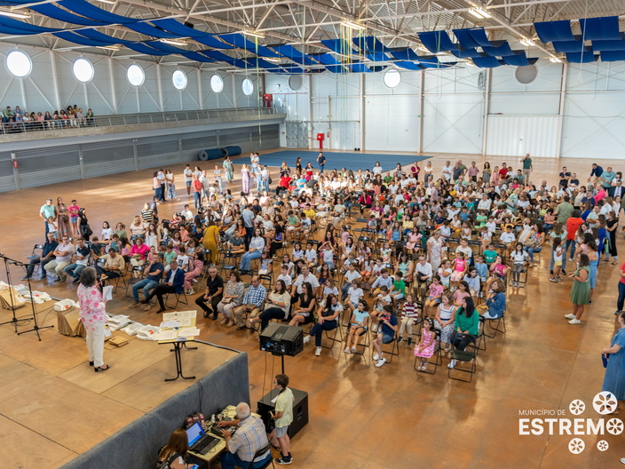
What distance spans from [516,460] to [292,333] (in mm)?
3156

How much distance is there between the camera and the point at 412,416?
6.78 meters

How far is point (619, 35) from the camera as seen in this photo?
1658 cm

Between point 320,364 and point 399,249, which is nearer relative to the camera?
point 320,364

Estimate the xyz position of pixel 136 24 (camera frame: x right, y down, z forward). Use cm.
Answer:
(-574, -684, 1586)

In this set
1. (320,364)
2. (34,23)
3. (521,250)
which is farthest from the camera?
(34,23)

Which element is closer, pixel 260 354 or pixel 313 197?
pixel 260 354

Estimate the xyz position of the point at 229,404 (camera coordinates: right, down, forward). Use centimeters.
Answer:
(-116, 237, 682)

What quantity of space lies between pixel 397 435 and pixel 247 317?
406cm

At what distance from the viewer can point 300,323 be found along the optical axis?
9.22 m

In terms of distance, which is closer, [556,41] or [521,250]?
[521,250]

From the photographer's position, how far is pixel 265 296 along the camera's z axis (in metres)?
9.62

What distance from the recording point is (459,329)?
812 cm

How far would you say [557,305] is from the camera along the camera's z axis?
10284mm

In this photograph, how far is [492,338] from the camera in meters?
8.93

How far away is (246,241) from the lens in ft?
45.8

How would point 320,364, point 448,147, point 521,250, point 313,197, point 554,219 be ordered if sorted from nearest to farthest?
point 320,364 < point 521,250 < point 554,219 < point 313,197 < point 448,147

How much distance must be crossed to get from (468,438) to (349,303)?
332 cm

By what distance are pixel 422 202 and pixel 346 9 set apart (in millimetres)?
14521

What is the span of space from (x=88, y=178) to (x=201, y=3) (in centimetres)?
1234

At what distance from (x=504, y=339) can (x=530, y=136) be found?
26.6m

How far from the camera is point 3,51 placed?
960 inches

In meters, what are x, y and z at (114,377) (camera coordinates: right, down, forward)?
(-2.67, 1.94, 6.58)
